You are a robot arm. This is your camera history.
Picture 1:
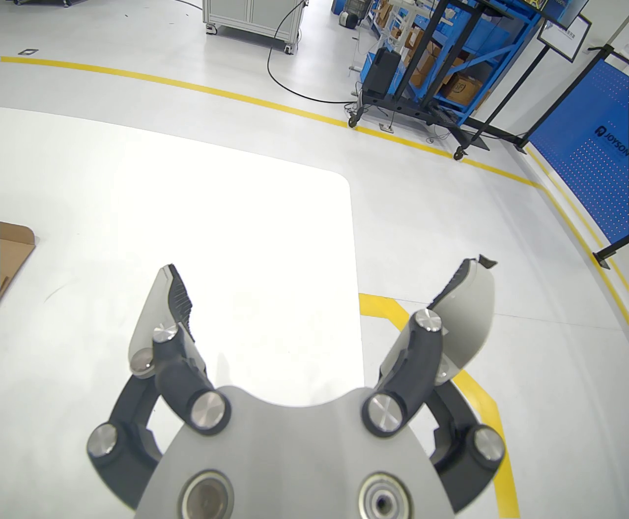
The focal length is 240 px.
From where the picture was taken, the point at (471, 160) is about two hundred five centimetres away.
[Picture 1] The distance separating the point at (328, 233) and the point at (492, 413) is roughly one hundred fifteen centimetres.
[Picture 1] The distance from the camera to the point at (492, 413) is eighty-nine centimetres.
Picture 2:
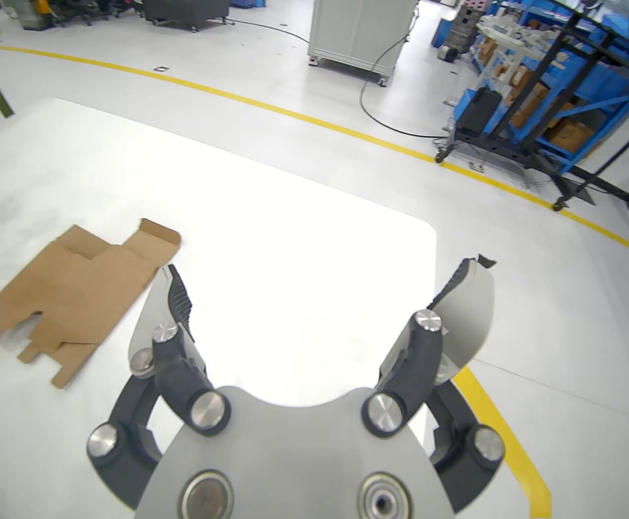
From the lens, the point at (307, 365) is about thirty centimetres away.
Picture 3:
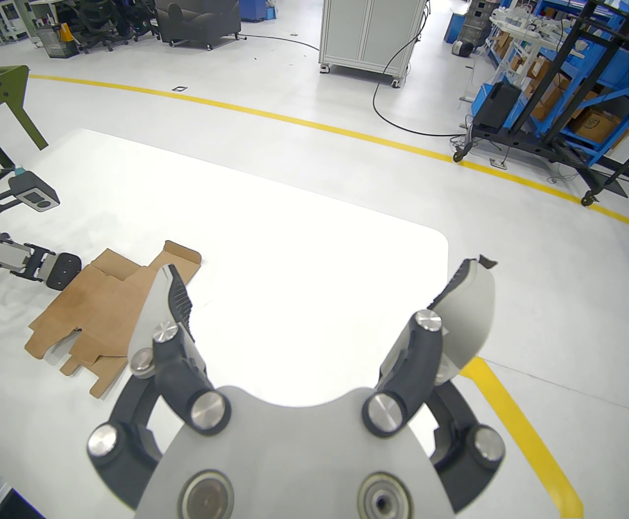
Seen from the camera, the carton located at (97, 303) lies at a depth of thirty-three centimetres.
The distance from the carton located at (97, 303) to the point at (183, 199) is twenty-five centimetres.
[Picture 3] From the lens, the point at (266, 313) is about thirty-six centimetres away.
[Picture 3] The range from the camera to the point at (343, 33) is two hundred seven centimetres.
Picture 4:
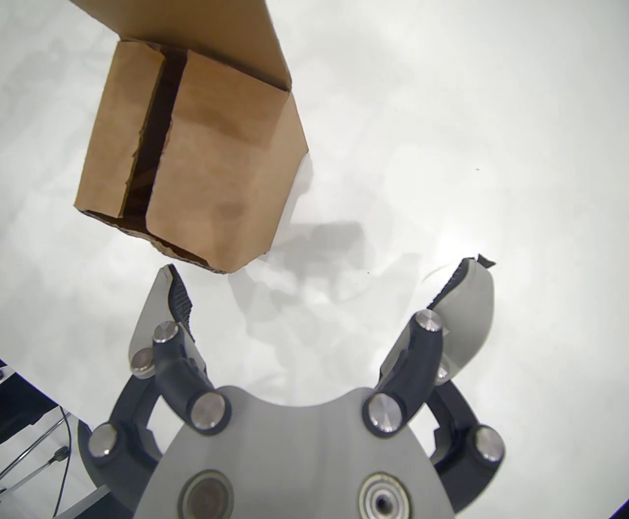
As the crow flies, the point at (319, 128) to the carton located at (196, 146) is ten centimetres.
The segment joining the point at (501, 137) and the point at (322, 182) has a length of thirteen centimetres.
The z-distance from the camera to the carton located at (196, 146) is ten centimetres.
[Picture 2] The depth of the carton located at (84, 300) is twenty-nine centimetres.
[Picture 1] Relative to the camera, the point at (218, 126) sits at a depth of one hundred forty-two centimetres.
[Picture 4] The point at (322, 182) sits eighteen centimetres from the camera.
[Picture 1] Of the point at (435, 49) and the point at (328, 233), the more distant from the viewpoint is the point at (435, 49).
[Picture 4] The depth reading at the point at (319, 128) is seventeen centimetres.
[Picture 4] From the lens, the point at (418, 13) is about fifteen centimetres away.
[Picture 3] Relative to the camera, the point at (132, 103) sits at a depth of one hundred eighty-eight centimetres.
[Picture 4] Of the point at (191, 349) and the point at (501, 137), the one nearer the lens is the point at (191, 349).
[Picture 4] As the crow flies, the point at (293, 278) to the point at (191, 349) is eleven centimetres.
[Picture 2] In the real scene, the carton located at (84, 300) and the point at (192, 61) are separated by two hundred sixty-seven centimetres, point to point.
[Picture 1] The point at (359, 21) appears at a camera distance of three hundred sixty-six centimetres.
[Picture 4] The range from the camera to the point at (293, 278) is nineteen centimetres.
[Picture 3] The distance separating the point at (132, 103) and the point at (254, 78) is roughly one hundred twelve centimetres.
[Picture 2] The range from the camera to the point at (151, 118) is one hundred fifty-two centimetres.
